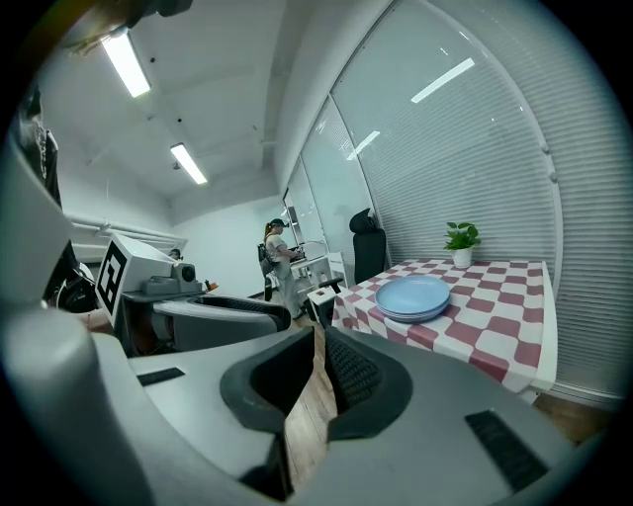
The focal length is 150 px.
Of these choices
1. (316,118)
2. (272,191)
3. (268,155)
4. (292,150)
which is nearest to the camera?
(316,118)

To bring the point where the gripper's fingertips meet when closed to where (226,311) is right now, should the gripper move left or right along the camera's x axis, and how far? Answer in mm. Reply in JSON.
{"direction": "left", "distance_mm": 57}

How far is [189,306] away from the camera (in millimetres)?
88

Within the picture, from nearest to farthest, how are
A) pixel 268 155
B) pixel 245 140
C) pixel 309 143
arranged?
pixel 309 143, pixel 245 140, pixel 268 155

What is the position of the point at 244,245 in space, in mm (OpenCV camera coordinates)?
(-1916, -193, 3651)

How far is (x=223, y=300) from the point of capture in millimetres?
144

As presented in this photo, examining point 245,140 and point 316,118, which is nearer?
point 316,118

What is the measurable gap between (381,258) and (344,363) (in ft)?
3.23

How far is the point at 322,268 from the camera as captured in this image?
7.612ft

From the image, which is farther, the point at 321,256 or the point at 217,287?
the point at 217,287

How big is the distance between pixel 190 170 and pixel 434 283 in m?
3.38

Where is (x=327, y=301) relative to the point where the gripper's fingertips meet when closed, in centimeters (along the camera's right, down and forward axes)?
(10.5, 44.6, 136.3)

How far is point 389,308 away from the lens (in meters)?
0.45

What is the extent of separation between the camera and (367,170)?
107.9cm

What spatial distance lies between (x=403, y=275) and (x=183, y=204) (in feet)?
16.05

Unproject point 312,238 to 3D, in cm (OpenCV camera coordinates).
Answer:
(-11.4, -26.3, 271.0)

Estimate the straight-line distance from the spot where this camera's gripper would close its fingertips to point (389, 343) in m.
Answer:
0.06

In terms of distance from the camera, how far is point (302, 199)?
8.483 ft

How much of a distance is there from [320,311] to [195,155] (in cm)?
370.3

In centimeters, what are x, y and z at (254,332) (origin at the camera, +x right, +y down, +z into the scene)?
(-4.1, 5.2, 8.6)

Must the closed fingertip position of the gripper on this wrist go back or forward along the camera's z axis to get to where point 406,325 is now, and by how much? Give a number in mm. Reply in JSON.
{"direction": "forward", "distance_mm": 263}

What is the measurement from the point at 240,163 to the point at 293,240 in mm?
2463

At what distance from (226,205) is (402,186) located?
4053 millimetres

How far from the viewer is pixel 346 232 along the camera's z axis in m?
1.63

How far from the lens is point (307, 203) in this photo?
2.43 metres

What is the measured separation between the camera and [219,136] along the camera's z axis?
2067mm
